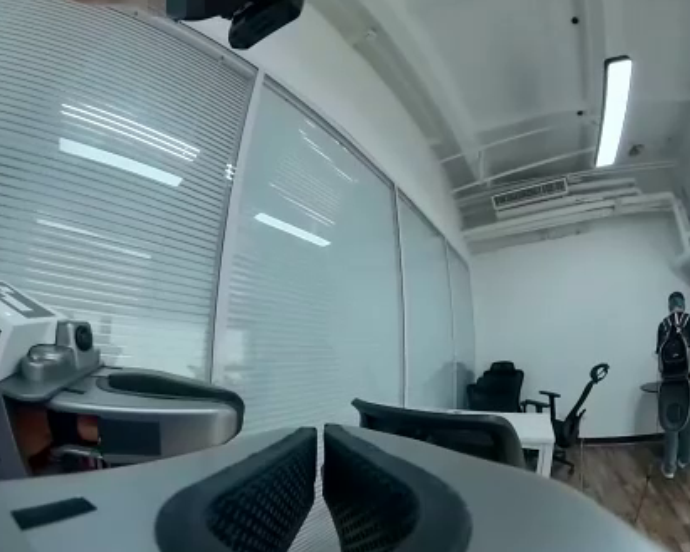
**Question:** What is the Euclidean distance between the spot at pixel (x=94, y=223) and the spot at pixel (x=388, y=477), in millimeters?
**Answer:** 657 mm

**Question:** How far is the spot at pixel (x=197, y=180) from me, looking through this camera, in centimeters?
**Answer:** 58.4 cm

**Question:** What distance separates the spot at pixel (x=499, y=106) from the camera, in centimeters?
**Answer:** 181.3 cm

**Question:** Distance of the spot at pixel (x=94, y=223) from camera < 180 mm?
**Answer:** no

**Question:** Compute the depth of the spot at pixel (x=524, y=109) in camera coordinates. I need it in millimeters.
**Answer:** 1764 mm

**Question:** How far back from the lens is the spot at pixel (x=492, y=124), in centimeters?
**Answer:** 200.9 cm

